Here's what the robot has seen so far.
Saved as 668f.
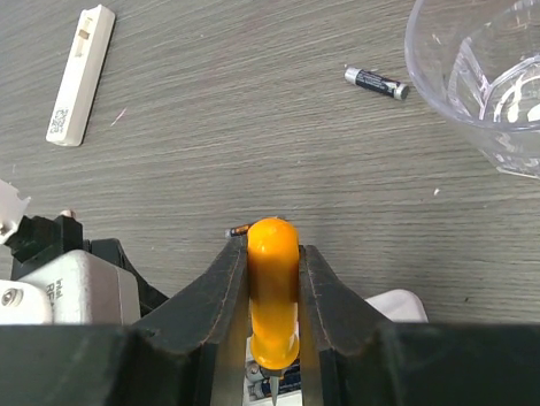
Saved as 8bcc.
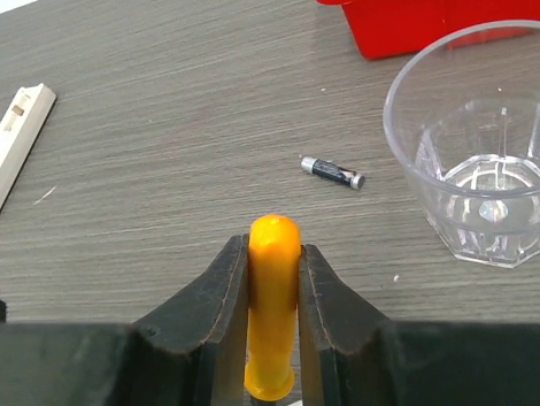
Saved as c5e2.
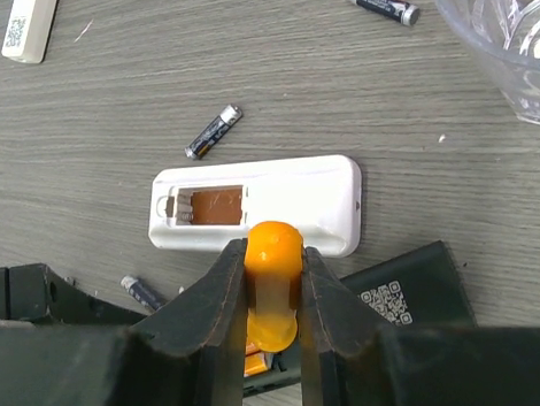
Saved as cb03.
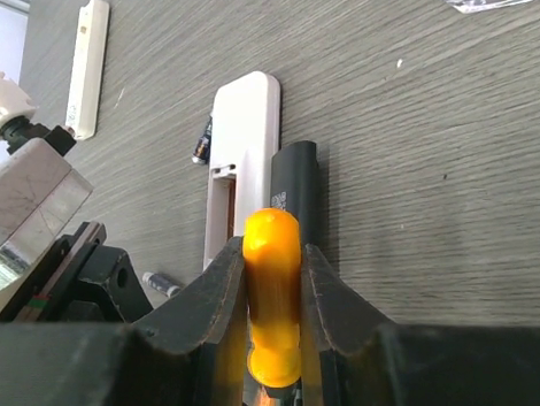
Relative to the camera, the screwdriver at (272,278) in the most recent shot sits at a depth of 122 millimeters.
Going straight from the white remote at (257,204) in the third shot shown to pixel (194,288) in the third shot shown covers 131 millimeters.
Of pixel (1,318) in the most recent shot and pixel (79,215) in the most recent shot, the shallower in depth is pixel (1,318) in the most recent shot.
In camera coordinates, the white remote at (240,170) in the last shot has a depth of 236 millimeters.
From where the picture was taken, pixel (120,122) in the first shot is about 422 millimeters away.
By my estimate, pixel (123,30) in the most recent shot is 446 millimeters from the camera.
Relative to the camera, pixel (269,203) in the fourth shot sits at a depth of 232 millimeters.
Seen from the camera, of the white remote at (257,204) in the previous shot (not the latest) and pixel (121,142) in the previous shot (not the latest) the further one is pixel (121,142) in the previous shot (not the latest).
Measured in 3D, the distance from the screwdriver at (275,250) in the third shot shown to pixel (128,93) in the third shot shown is 255 millimeters.
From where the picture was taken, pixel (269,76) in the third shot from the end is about 353 millimeters away.
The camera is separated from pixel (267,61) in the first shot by 334 millimeters.
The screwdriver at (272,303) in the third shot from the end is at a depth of 132 millimeters.
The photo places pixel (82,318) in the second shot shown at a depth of 309 millimeters.
